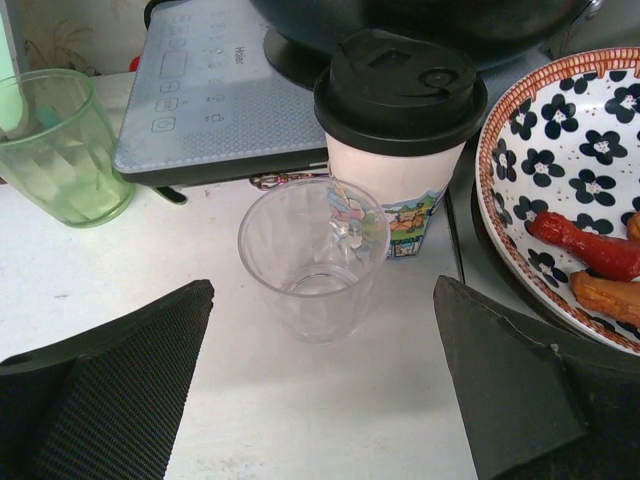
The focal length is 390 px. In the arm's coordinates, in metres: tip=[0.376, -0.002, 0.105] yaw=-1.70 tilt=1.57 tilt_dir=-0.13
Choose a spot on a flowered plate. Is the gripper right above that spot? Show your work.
Flowered plate: at (558, 149)
Going straight down, the gripper lands at: (323, 380)
Error right in the picture ≈ 0.160 m
Error up in the picture ≈ 0.130 m
Picture right, in the arm's axes = (cos(yaw), sin(yaw)) = (cos(-1.70), sin(-1.70)) = (-0.129, -0.992)
Picture up, in the arm's axes = (-sin(yaw), cos(yaw)) = (0.992, -0.129)
Move = error right × picture right + error up × picture up = 0.160 × (-0.129, -0.992) + 0.130 × (0.992, -0.129) = (0.108, -0.175) m
Goal = tip + move = (0.376, -0.002) + (0.108, -0.175) = (0.484, -0.177) m
Distance to move = √(0.108² + (-0.175)²) = 0.206 m
Lined up (within 0.02 m)? 0.206 ≥ 0.02, so no
